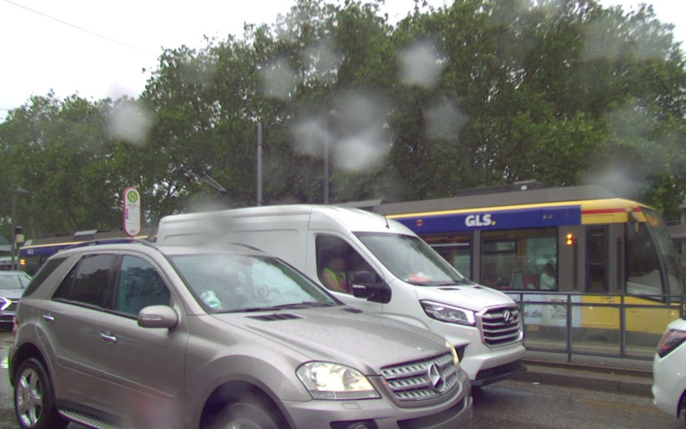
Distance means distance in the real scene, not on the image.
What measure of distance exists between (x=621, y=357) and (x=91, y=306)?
6.83 meters

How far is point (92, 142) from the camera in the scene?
2059 inches

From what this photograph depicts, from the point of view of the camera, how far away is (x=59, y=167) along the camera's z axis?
166 feet

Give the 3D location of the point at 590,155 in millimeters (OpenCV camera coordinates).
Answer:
(12424, -2819, 29963)

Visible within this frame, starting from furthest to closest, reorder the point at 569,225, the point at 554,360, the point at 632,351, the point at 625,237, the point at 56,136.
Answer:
1. the point at 56,136
2. the point at 625,237
3. the point at 569,225
4. the point at 632,351
5. the point at 554,360

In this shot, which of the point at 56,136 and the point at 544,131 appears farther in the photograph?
the point at 56,136

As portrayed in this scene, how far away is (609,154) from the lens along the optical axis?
3205 centimetres

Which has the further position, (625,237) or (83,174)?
(83,174)

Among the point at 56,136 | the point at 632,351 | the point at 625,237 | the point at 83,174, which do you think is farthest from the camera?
the point at 56,136

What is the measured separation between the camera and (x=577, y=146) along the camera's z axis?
30520mm

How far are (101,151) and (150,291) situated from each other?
202 feet

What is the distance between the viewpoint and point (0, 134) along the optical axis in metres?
60.4

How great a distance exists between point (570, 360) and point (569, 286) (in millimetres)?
3245

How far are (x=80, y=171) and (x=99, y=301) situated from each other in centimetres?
5558

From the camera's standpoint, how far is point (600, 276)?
11.1 metres

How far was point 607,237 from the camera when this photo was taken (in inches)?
430

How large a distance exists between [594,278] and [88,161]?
57319 mm

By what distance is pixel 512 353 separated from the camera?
6447mm

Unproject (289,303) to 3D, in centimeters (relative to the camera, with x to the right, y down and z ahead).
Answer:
(-45, 72, 472)

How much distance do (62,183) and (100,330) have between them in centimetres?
5270

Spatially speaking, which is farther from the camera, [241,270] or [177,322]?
[241,270]

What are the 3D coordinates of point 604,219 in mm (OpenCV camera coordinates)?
(4950, 129, 11212)

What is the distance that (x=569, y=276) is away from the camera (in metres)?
11.4
